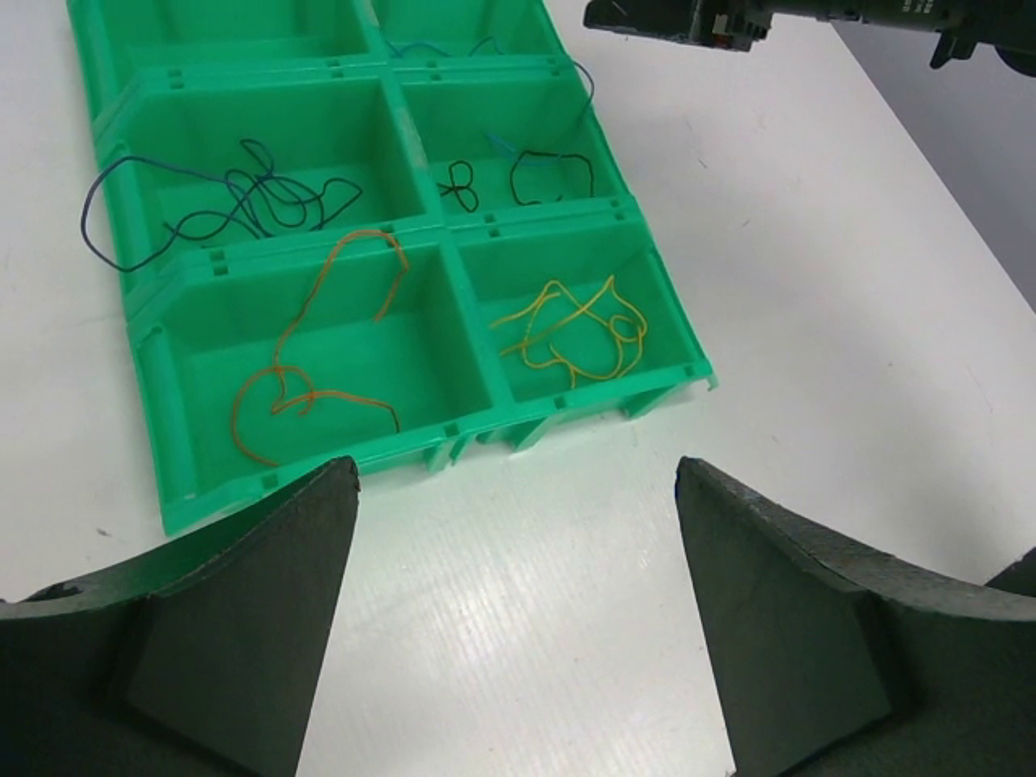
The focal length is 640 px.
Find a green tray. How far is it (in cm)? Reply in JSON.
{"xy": [318, 80], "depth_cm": 37.7}
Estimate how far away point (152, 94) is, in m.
0.348
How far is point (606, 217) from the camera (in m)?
0.405
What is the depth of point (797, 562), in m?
0.085
